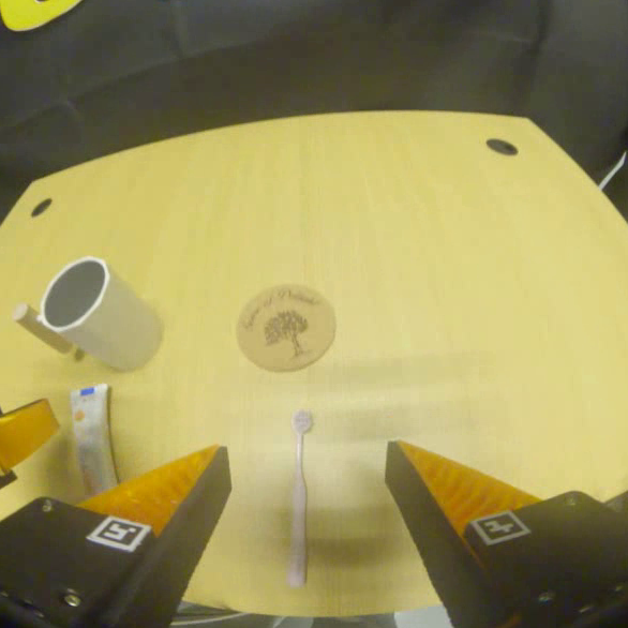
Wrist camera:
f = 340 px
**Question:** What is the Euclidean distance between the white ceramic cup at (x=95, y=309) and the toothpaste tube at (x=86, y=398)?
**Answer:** 12.1 cm.

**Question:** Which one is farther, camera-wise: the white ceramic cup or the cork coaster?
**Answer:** The cork coaster.

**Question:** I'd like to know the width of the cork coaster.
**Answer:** 8.3 cm.

